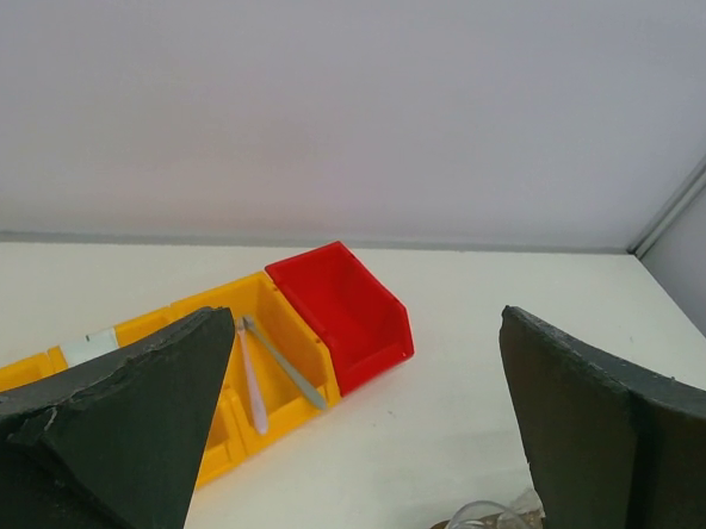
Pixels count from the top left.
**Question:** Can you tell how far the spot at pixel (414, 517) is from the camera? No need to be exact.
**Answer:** About 49 cm

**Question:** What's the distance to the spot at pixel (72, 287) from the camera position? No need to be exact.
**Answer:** About 61 cm

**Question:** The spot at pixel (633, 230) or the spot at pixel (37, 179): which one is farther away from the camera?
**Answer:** The spot at pixel (633, 230)

